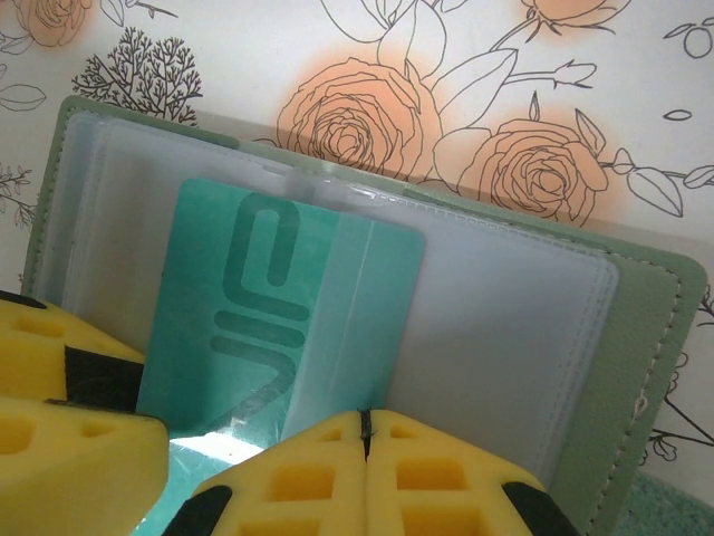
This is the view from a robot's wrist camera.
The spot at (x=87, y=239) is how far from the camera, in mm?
Around 117 mm.
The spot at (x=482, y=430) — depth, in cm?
Around 9.0 cm.
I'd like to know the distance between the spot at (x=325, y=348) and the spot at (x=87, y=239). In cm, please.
Around 7.5 cm.
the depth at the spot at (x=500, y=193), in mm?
Around 92 mm.
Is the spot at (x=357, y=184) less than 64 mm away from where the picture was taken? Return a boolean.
False
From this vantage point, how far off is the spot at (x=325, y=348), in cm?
Around 9.3 cm.
